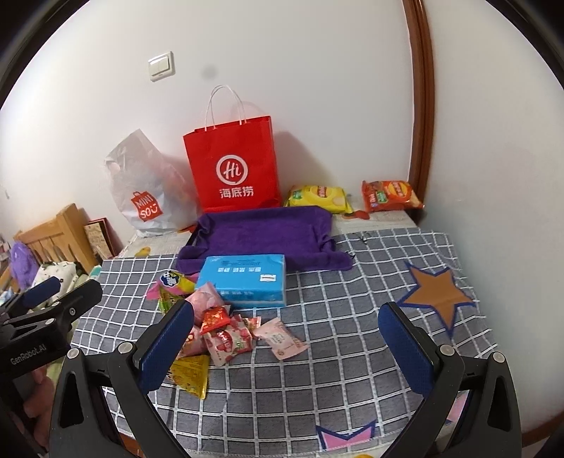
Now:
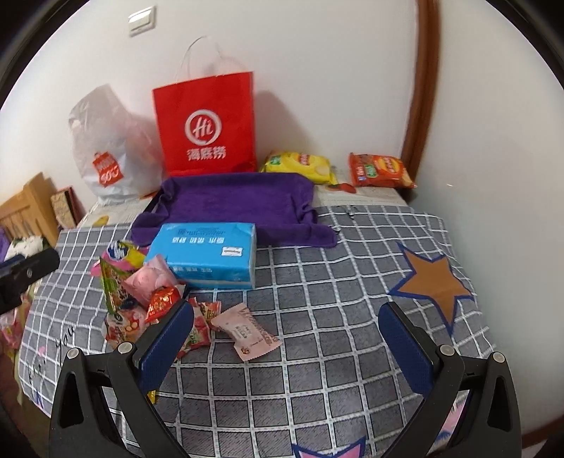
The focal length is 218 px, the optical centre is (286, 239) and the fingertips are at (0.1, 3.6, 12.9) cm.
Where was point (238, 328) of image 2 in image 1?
[275, 336]
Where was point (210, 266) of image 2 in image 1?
[251, 290]
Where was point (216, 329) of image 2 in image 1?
[257, 338]
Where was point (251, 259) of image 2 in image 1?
[283, 283]
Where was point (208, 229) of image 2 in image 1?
[247, 260]
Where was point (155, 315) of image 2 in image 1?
[208, 329]
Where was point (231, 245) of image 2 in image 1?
[266, 273]
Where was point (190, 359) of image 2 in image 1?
[236, 362]
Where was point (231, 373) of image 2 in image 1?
[269, 371]
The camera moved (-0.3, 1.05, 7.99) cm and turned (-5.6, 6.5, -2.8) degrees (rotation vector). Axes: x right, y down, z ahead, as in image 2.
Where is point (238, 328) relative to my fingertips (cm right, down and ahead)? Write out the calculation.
Same point in image 1: (275, 336)
Lens distortion: too large to triangulate
Depth ≈ 23.3 cm
Right of the camera ≈ -5.5 cm
Down from the camera ≈ 10.2 cm
From the fingertips = (right, down, depth) − fingertips = (-5.5, 10.2, 23.3) − (0.1, 3.6, 12.9) = (-5.6, 6.6, 10.4) cm
Is that point where the fingertips would close? no
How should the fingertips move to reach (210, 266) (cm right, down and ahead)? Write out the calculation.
Same point in image 1: (251, 290)
Lens distortion: too large to triangulate
Depth ≈ 25.8 cm
Right of the camera ≈ -9.5 cm
Down from the camera ≈ 3.4 cm
From the fingertips = (right, down, depth) − fingertips = (-9.5, 3.4, 25.8) − (0.1, 3.6, 12.9) = (-9.6, -0.2, 12.9) cm
Is that point where the fingertips would close? no
